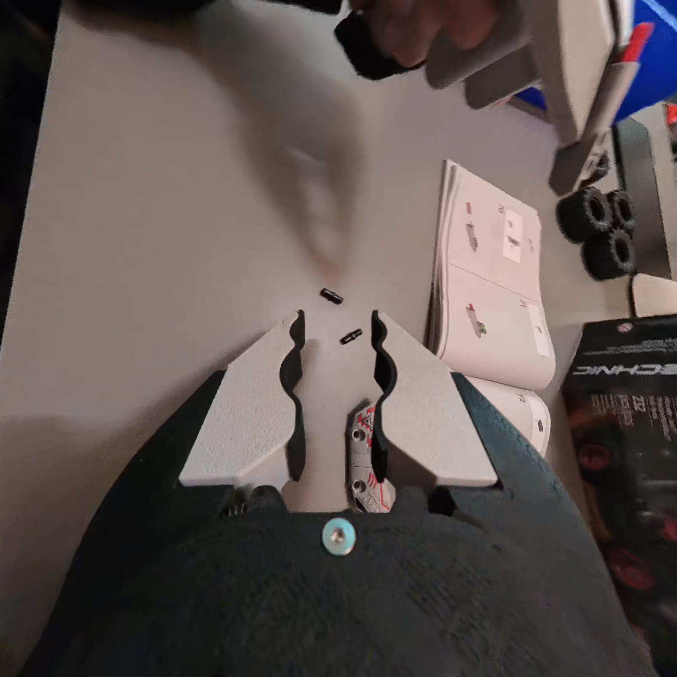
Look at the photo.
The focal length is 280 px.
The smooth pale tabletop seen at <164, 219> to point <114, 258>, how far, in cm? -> 3.6 centimeters
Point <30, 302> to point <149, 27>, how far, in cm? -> 18.7 centimeters
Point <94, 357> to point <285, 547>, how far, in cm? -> 15.9 centimeters
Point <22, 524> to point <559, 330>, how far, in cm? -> 42.6 centimeters
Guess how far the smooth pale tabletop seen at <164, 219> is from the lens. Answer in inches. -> 6.7 inches
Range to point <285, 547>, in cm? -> 4.8 centimeters
